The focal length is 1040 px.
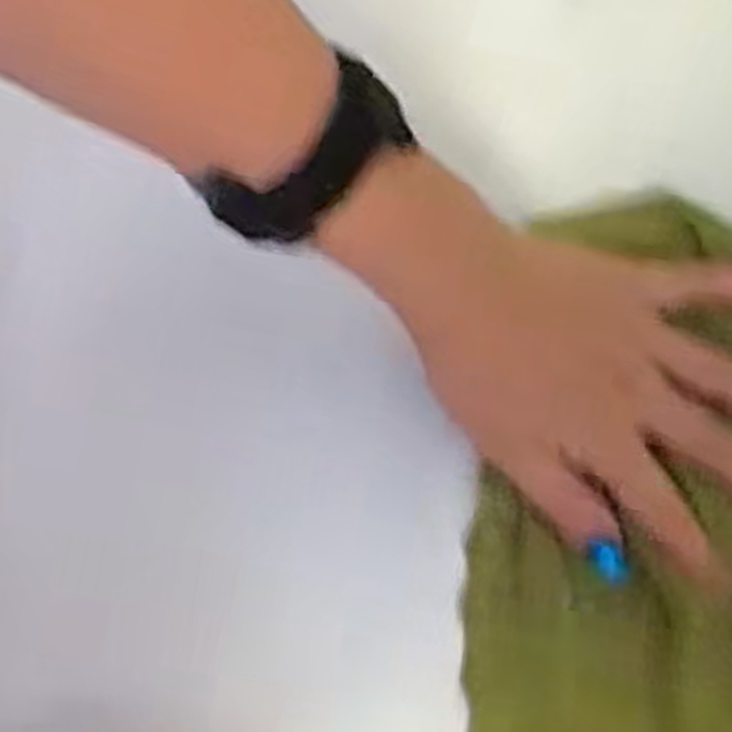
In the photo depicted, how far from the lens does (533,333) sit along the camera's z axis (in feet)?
1.198

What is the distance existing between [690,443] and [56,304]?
0.282 m

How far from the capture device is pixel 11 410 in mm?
473

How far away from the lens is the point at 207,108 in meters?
0.273

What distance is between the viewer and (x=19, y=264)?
0.477 meters

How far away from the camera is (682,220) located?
402 mm

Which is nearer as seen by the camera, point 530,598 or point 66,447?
point 530,598

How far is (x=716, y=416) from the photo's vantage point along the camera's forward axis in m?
0.376

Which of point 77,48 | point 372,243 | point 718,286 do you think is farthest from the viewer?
point 718,286

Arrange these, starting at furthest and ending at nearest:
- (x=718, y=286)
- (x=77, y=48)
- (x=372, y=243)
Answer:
(x=718, y=286) > (x=372, y=243) > (x=77, y=48)

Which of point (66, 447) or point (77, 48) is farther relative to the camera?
point (66, 447)

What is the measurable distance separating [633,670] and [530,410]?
0.093 metres

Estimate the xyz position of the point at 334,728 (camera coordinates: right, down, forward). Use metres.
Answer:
(-0.010, 0.125, 0.375)

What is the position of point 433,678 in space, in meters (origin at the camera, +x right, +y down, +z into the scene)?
(0.024, 0.108, 0.375)

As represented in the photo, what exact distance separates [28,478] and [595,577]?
244 mm

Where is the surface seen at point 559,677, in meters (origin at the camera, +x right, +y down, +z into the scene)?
(0.067, 0.106, 0.366)

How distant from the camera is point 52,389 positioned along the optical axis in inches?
18.59

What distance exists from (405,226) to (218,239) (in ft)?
0.453

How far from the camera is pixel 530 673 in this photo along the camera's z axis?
36.9 cm

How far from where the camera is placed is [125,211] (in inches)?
18.52

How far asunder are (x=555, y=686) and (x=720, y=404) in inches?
4.54

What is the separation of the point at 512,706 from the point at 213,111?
226 millimetres

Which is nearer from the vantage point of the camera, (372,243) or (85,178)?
(372,243)
